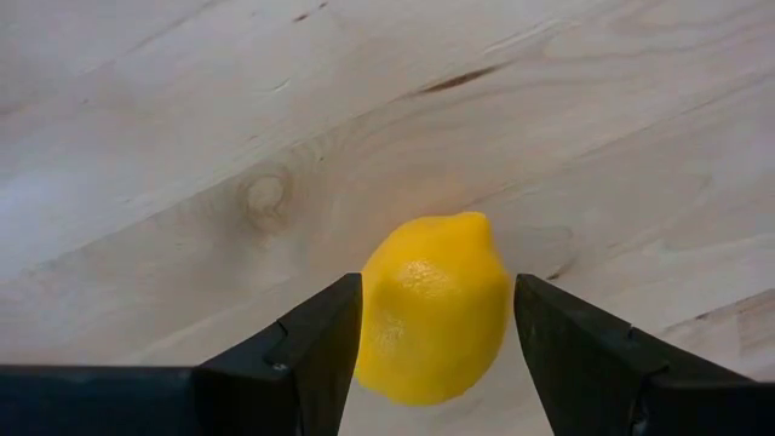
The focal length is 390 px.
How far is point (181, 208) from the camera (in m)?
0.14
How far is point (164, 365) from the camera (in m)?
0.17
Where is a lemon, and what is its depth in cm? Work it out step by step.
Pixel: (437, 282)
Edge pixels: (427, 403), (441, 217)
Apparent size = sqrt((441 - 427)**2 + (403 - 217)**2) = 187 px
Real size ~ 5.8 cm
Depth = focal length * real size / apparent size = 390 * 5.8 / 187 = 12.1 cm
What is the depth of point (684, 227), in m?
0.16
